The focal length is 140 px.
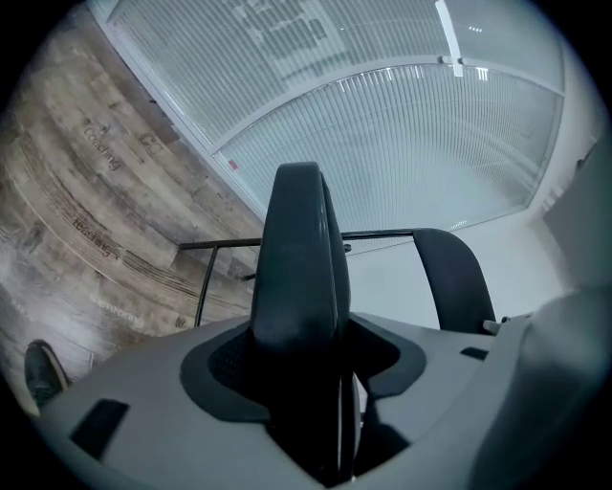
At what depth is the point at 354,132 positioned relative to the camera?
0.49 metres

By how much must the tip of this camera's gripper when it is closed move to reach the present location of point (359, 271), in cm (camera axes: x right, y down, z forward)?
(45.7, 19.2, 112.5)

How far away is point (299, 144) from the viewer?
1.793 ft

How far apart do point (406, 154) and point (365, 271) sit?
0.94 metres

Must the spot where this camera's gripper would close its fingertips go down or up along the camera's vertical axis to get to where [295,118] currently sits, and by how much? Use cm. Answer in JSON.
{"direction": "up", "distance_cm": 54.7}

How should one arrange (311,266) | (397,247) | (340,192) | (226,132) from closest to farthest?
(311,266) < (226,132) < (340,192) < (397,247)

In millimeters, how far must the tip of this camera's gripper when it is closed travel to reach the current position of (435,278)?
352

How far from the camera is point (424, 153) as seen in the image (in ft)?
1.68

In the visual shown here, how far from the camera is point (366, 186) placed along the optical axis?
0.70 metres

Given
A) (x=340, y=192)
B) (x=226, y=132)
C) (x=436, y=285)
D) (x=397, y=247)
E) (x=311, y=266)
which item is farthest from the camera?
(x=397, y=247)

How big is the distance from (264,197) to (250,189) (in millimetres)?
93

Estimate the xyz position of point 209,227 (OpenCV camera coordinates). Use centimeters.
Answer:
(-41.0, -7.0, 54.1)

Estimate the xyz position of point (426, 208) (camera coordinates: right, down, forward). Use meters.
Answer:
(0.783, -0.234, 0.769)

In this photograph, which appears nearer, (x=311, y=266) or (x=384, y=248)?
(x=311, y=266)

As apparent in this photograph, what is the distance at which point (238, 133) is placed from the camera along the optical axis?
49.0 centimetres

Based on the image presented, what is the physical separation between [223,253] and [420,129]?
1023 mm

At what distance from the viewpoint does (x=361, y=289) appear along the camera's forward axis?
116.9cm

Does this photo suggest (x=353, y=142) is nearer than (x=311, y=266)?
No

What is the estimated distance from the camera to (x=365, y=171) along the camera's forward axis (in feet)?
2.08

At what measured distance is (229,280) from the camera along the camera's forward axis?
22.73 inches

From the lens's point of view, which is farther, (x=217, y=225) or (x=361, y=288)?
(x=361, y=288)

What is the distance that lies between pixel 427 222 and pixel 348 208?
63.8cm

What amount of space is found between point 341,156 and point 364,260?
91.9cm

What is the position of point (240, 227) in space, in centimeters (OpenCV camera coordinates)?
(-34.7, -8.7, 71.2)

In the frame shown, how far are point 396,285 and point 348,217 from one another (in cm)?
67.3

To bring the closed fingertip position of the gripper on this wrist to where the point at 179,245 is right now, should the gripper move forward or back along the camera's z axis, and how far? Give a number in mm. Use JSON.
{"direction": "forward", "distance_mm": 297}

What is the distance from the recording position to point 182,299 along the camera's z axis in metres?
0.37
